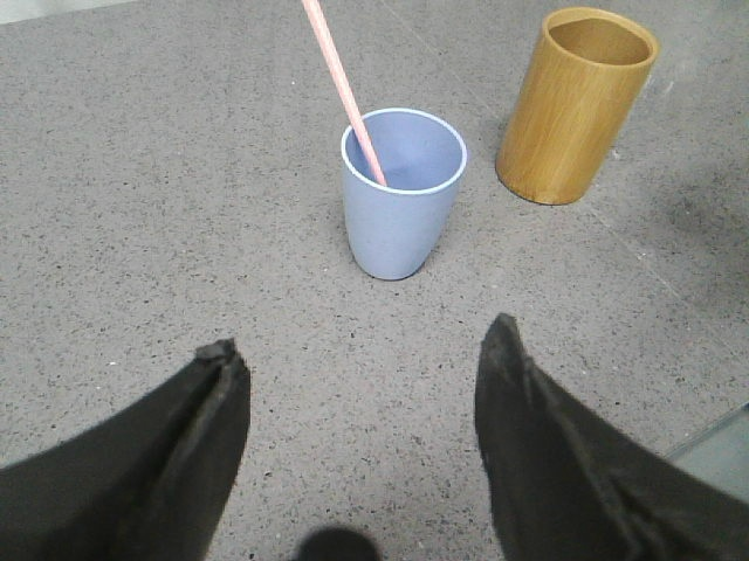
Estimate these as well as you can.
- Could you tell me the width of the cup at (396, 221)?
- 2.8 inches
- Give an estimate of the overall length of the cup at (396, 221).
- 4.6 inches
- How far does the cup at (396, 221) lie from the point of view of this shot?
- 13.9 inches
